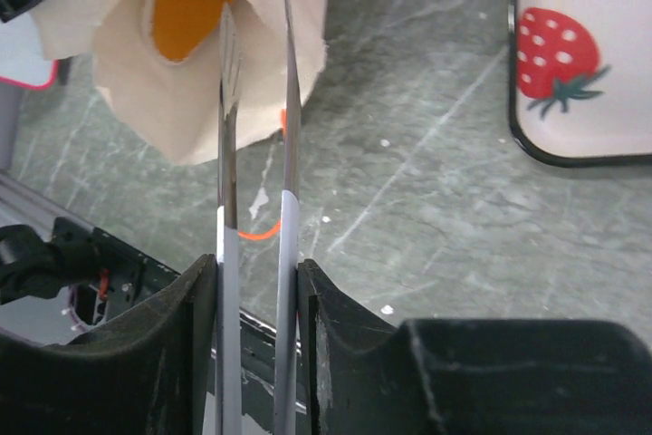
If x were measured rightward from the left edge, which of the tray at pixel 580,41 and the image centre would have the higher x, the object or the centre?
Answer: the object
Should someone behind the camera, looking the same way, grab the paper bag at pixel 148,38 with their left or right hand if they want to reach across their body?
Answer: right
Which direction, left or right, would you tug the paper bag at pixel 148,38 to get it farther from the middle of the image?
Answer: left
